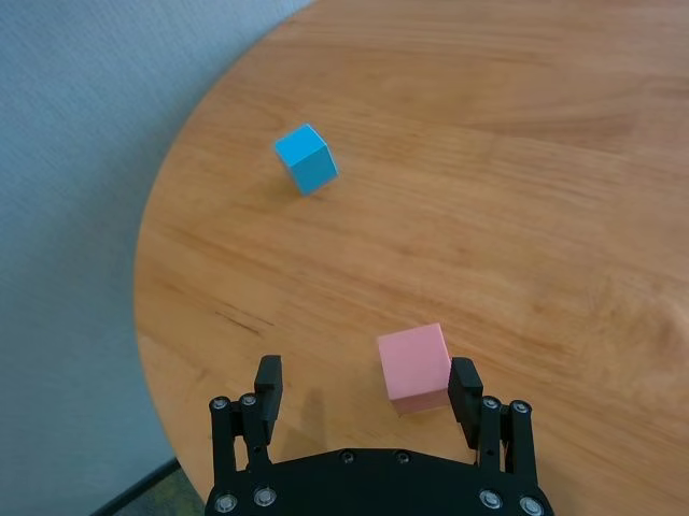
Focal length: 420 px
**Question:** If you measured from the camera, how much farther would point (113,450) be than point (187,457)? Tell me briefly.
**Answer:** Just about 57.8 cm.

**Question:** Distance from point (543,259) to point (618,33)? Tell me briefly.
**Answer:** It's about 20.4 cm.

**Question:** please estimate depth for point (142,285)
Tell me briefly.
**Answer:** 29.7 cm.

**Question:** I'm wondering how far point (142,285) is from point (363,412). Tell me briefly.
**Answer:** I'd say 18.3 cm.

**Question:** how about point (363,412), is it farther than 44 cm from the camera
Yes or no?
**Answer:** no

